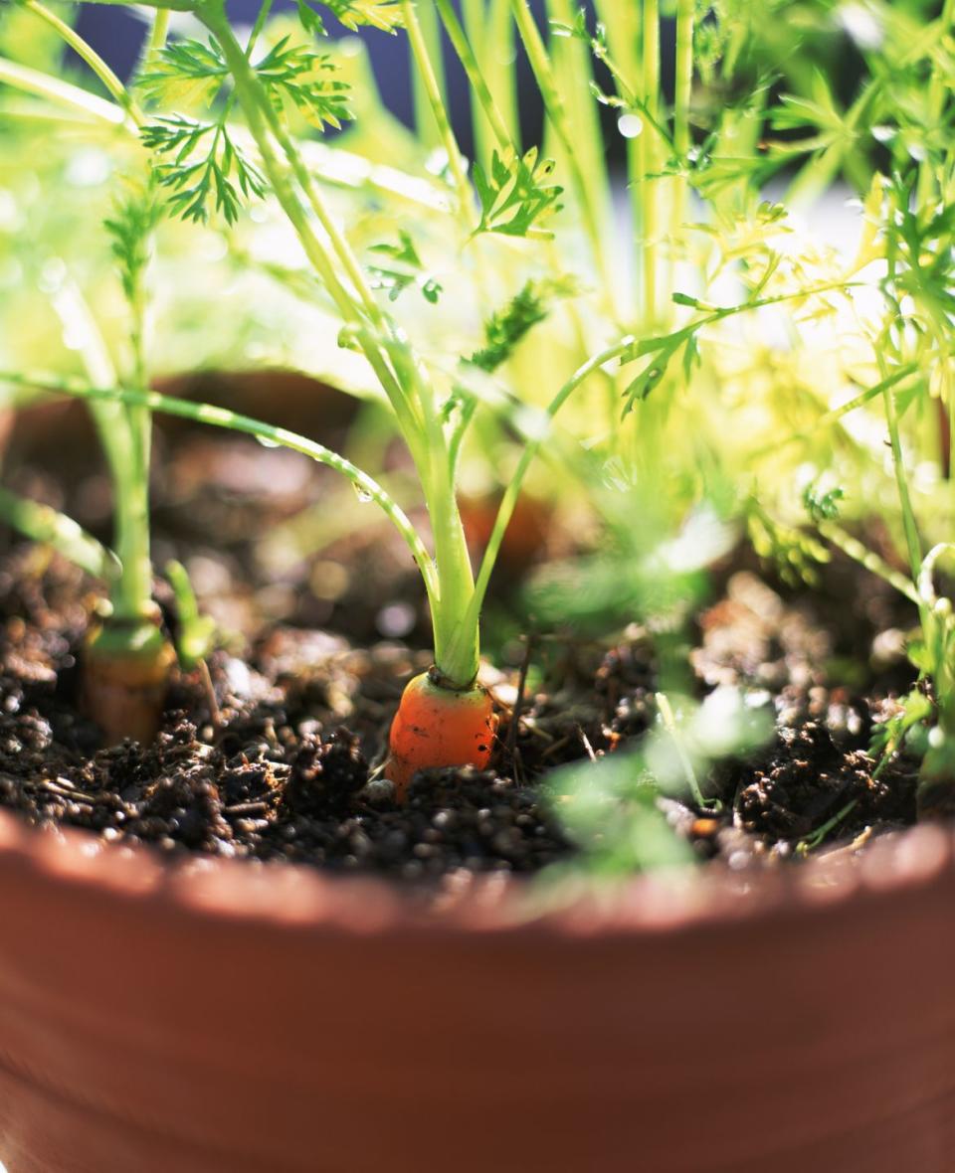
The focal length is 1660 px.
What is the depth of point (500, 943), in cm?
24.9
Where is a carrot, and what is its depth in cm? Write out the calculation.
Pixel: (439, 729)
Edges: (385, 763), (489, 697)
Size in the image = √((489 - 385)² + (763 - 697)²) = 123 px
Real size ≈ 2.5 cm
Distance from the camera = focal length · real size / size in the image = 1660 · 2.5 / 123 = 33.7 cm
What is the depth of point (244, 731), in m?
0.370
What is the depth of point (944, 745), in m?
0.300
